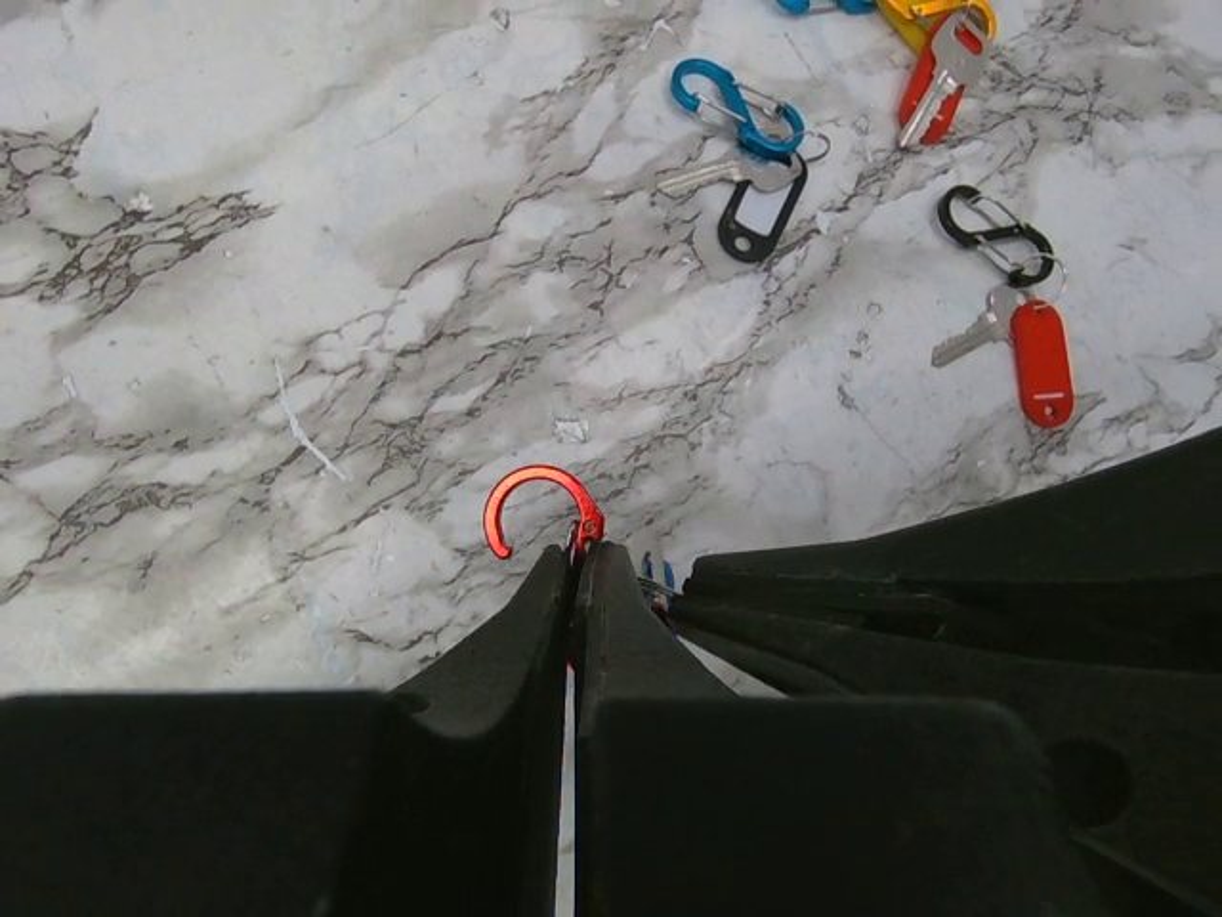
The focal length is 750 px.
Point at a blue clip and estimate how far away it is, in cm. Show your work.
Location: (770, 148)
Edge pixels: (673, 74), (800, 145)
Apparent span = √((800 - 673)² + (145 - 74)²) = 145 px
True span ≈ 5.1 cm
Depth = focal length · true span / apparent span = 750 · 5.1 / 145 = 26.4 cm
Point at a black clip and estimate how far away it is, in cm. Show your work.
Location: (978, 239)
Edge pixels: (944, 195), (1048, 276)
Apparent span = √((1048 - 944)² + (276 - 195)²) = 132 px
True span ≈ 5.2 cm
Depth = focal length · true span / apparent span = 750 · 5.2 / 132 = 29.5 cm
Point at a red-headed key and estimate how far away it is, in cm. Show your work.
Location: (957, 48)
Edge pixels: (914, 69), (964, 89)
Apparent span = √((964 - 914)² + (89 - 69)²) = 54 px
True span ≈ 2.0 cm
Depth = focal length · true span / apparent span = 750 · 2.0 / 54 = 27.8 cm
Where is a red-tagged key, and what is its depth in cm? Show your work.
Location: (1037, 329)
Edge pixels: (1034, 300), (1051, 427)
Apparent span = √((1051 - 1034)² + (427 - 300)²) = 128 px
True span ≈ 4.9 cm
Depth = focal length · true span / apparent span = 750 · 4.9 / 128 = 28.7 cm
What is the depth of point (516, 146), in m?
0.25
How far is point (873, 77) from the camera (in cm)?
28.4
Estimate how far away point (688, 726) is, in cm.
3.3
